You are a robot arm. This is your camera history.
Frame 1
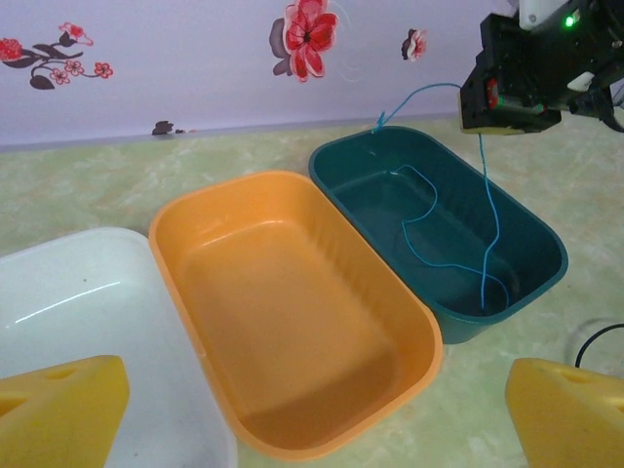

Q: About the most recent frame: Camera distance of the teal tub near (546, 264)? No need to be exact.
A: The teal tub near (546, 264) sits 35 centimetres from the camera.
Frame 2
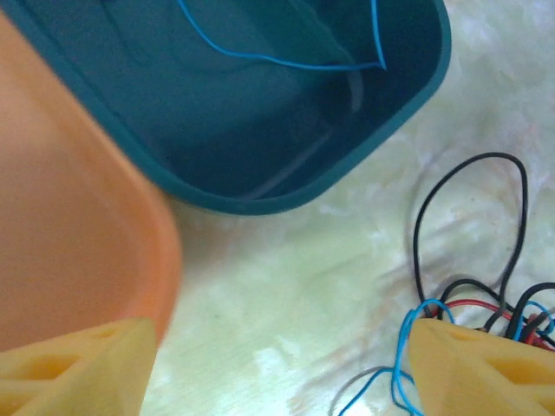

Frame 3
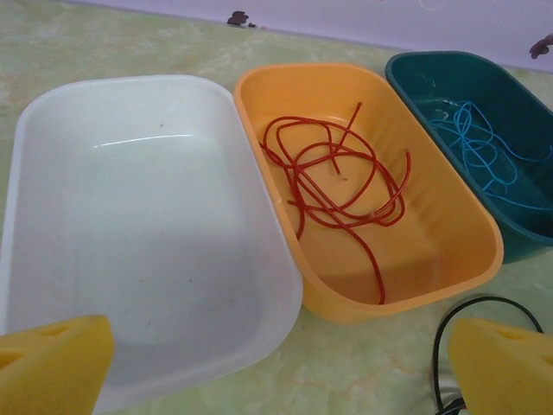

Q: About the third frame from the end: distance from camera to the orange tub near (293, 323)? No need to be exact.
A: From the lens, the orange tub near (293, 323) is about 34 centimetres away.
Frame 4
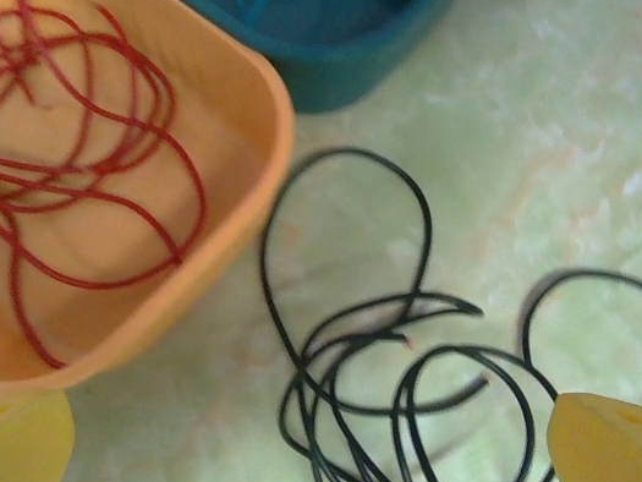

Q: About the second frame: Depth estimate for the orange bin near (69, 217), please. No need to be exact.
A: The camera depth at the orange bin near (69, 217) is 16 centimetres.
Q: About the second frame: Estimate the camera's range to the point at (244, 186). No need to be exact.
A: The camera sees the point at (244, 186) at a depth of 18 centimetres.
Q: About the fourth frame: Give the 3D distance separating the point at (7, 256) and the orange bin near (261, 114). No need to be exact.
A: The segment joining the point at (7, 256) and the orange bin near (261, 114) has a length of 14 centimetres.
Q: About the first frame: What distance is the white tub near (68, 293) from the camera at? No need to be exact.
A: The camera is separated from the white tub near (68, 293) by 34 centimetres.
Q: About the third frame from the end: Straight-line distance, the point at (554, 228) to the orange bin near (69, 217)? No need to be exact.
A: The distance from the point at (554, 228) to the orange bin near (69, 217) is 31 centimetres.
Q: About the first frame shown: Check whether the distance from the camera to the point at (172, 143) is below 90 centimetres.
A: yes
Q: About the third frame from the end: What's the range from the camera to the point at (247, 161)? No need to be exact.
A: By my estimate, the point at (247, 161) is 19 centimetres from the camera.
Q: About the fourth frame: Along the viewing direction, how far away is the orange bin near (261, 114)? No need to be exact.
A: The range from the camera to the orange bin near (261, 114) is 21 centimetres.
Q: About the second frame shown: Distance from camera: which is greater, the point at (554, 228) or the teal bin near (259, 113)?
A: Comparing the point at (554, 228) with the teal bin near (259, 113), the object at greater depth is the point at (554, 228).
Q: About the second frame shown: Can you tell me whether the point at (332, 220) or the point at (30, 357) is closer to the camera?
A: In the comparison between the point at (332, 220) and the point at (30, 357), the closer to the camera is the point at (30, 357).
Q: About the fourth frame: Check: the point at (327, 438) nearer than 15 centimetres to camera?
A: no
